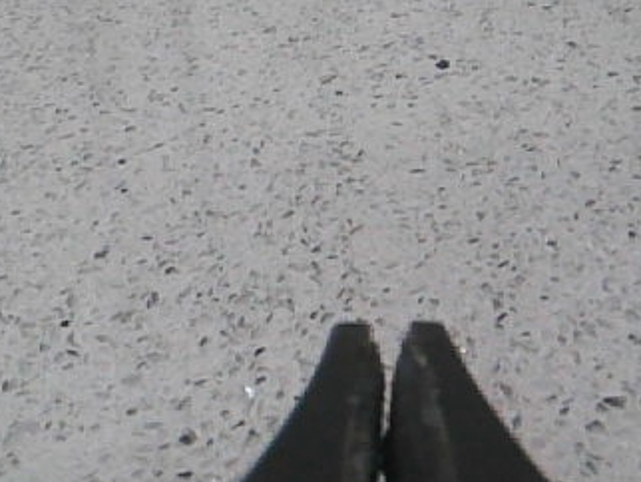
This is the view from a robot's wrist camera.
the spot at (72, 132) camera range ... 25.2 centimeters
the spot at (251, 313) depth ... 19.7 centimeters
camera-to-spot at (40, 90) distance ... 27.0 centimeters
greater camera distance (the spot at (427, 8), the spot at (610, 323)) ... the spot at (427, 8)
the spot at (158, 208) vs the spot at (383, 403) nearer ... the spot at (383, 403)
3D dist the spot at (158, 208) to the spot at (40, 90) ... 6.8 centimeters
